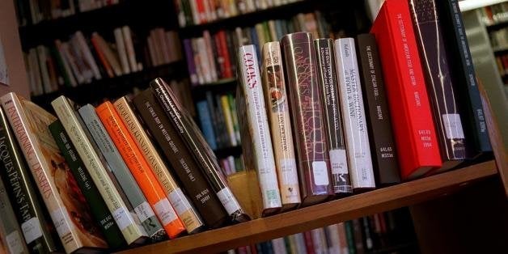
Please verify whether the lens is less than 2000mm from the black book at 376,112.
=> Yes.
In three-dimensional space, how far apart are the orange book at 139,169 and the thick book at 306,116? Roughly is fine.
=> About 263mm.
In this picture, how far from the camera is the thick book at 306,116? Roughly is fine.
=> Somewhere near 1039mm.
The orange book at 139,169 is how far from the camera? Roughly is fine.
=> Close to 1057mm.
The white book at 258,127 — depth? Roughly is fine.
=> I'd say 1030mm.
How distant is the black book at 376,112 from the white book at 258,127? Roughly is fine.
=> ~180mm
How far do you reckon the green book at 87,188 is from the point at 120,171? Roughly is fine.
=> approx 54mm
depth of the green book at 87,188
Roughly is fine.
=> I'd say 1045mm.
